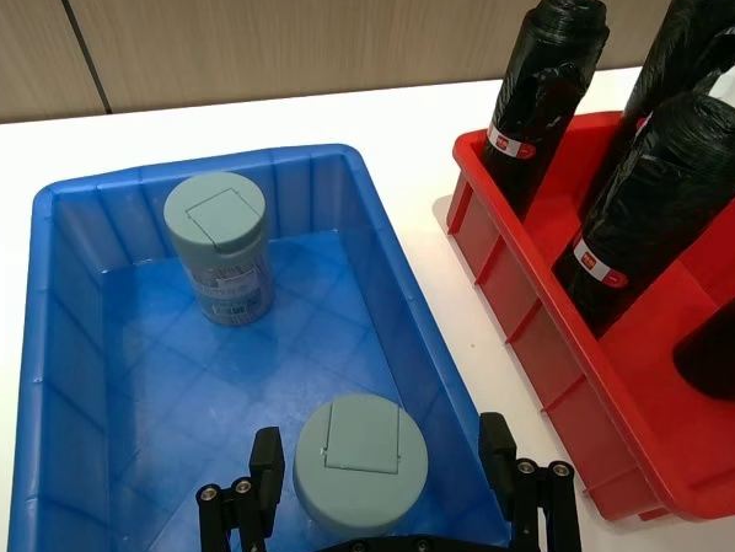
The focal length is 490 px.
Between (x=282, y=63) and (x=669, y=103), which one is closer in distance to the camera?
(x=669, y=103)

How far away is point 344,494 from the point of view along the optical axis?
0.539 feet

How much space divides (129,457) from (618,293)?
0.253 m

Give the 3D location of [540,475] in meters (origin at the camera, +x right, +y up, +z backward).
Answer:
(0.055, -0.064, -0.155)

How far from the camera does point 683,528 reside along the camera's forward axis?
0.837ft

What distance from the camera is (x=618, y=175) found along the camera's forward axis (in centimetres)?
20.2

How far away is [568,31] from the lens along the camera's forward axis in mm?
225

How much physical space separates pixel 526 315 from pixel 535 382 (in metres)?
0.044

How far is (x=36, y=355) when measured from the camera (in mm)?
194

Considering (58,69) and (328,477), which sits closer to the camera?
(328,477)

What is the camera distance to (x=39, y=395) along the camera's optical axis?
187mm

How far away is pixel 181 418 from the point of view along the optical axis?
0.840 ft

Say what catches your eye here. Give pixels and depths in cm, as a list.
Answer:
- blue box [76,395]: 21.9 cm

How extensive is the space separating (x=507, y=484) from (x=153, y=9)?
0.370 meters

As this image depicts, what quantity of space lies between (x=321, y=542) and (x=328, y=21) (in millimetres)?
366

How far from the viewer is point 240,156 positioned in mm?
278

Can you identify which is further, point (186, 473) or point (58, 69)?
point (58, 69)

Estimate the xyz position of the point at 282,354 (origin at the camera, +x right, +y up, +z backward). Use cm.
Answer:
(-5.0, -4.6, -28.2)
